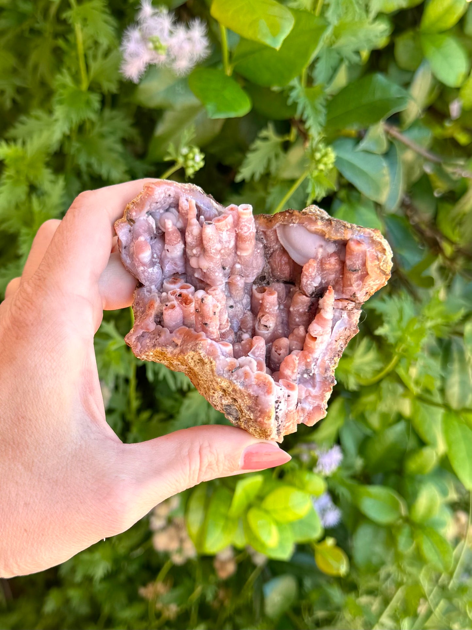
As far as I can tell, the green leaf located at x=282, y=58 is 12.7 inches from the camera.
The z-distance from the camera to the geode specimen located at x=247, y=300 is 11.3 inches.
Pixel x=191, y=9 lies at roughly 14.6 inches from the camera.
When pixel x=66, y=427 and pixel x=78, y=78 are compared by distance to the camera, the closer is pixel x=66, y=427.
distance from the geode specimen located at x=247, y=300 to the green leaf located at x=282, y=58 is roughly 4.8 inches
Pixel x=186, y=196 appears at a camera distance of 10.9 inches.
